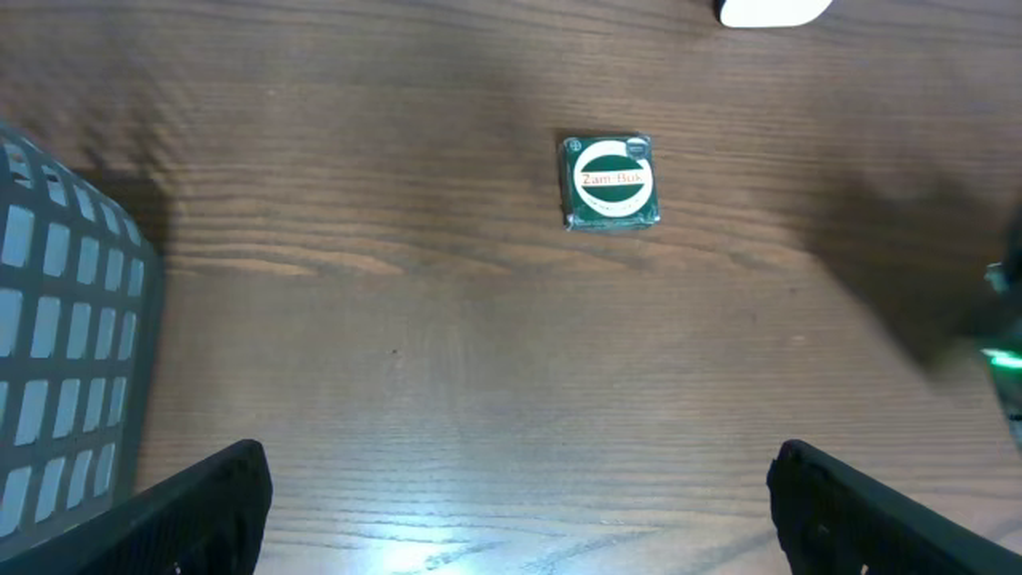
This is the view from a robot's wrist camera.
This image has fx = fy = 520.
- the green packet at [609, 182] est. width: 6.4 cm
